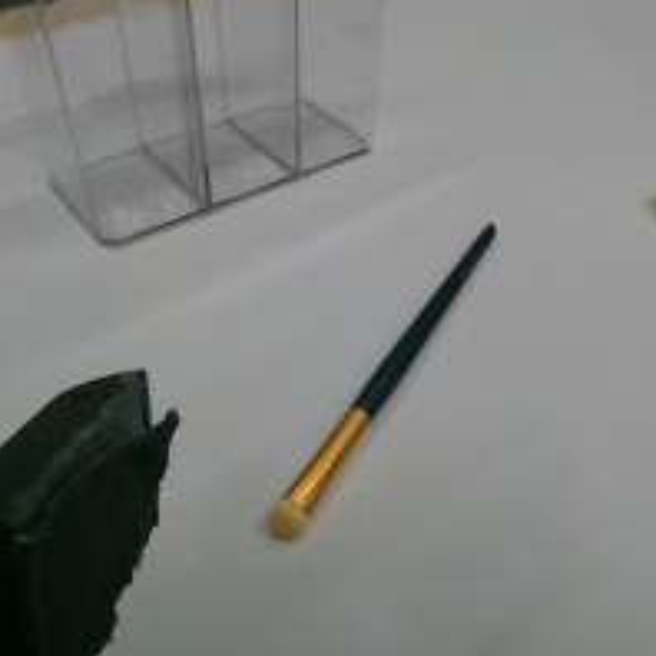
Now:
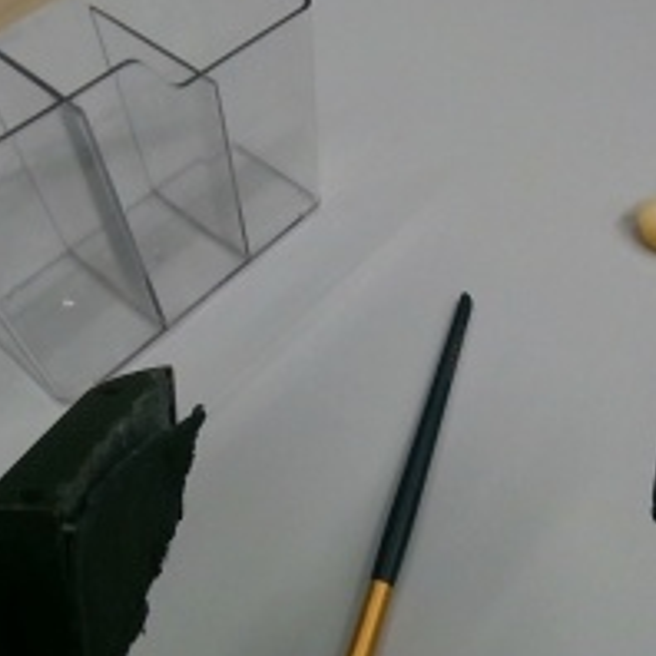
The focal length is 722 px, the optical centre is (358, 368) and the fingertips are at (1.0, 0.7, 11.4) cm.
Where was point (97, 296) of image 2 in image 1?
[158, 179]
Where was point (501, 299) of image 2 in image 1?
[523, 241]
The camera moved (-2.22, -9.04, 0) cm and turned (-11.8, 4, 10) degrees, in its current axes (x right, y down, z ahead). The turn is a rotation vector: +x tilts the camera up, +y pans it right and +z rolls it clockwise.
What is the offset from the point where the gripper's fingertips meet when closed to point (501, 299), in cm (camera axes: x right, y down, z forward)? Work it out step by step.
Match in image 1: (523, 241)
Lens distortion: small
Corrected for the turn = (523, 241) rotated by (11.8, -4, -10) degrees = (440, 59)
Parallax in y = 59 - 299 = -240 px
Pixels from centre = 59 - 368 = -309 px
Depth = (focal length · move down - pixels from centre · move ahead) / parallax = (722 · (-9.04) - (-309) · 0) / (-240) = (-6526.88 - 0) / (-240) = -6526.88 / (-240) = 27.2 cm
Right of the camera = (x - centre x) · depth / focal length = (501 - 358) · 27.2 / 722 = 5.4 cm
Down from the camera = (y - centre y) · depth / focal length = (299 - 368) · 27.2 / 722 = -2.6 cm
Offset = (right, down, depth) - fingertips = (5.4, -2.6, 27.2) - (1.0, 0.7, 11.4) = (4.4, -3.3, 15.8) cm
Between the fingers? no
